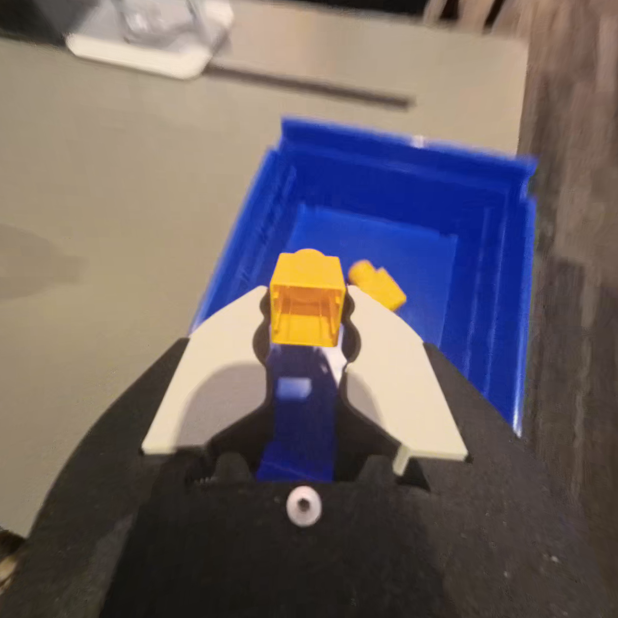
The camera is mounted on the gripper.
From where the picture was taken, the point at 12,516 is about 254 mm away.
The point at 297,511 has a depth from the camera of 51 mm.
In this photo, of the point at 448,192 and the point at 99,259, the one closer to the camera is the point at 448,192.
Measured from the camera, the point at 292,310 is 125 mm away.
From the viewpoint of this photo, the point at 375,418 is 69 mm away.
